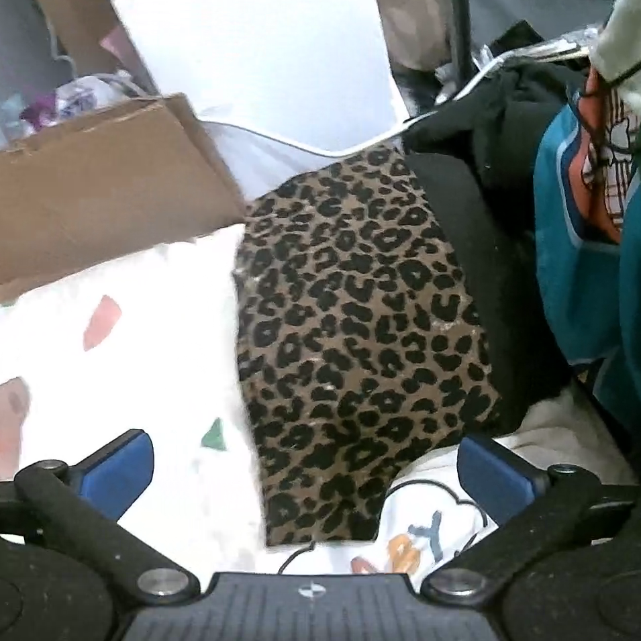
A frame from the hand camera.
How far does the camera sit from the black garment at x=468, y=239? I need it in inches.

17.5 inches.

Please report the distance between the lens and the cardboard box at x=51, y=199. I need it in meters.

0.543 meters.

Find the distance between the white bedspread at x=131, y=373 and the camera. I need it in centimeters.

50.9 centimeters.

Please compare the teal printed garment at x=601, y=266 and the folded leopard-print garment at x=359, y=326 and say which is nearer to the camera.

The teal printed garment.

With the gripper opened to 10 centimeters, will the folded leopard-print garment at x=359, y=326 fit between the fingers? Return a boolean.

False

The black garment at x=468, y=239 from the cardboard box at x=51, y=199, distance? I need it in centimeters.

48.3 centimeters.

